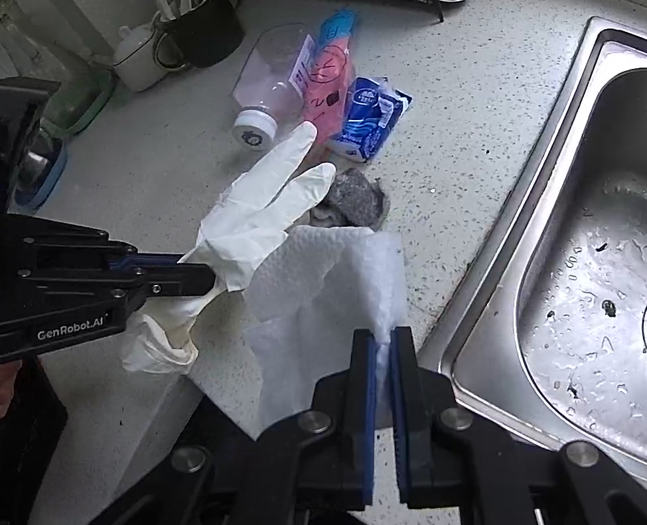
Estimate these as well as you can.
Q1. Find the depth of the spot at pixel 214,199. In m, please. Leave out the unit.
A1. 0.375

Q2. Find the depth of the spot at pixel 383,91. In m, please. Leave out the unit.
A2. 0.325

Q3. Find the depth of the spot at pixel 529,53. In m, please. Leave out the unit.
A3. 0.316

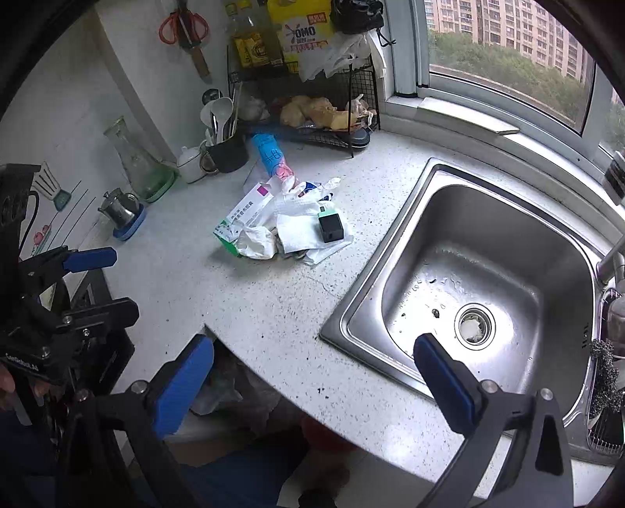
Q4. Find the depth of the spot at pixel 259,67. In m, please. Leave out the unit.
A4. 0.441

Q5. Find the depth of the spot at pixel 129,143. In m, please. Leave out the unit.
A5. 0.411

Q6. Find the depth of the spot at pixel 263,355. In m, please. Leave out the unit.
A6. 0.289

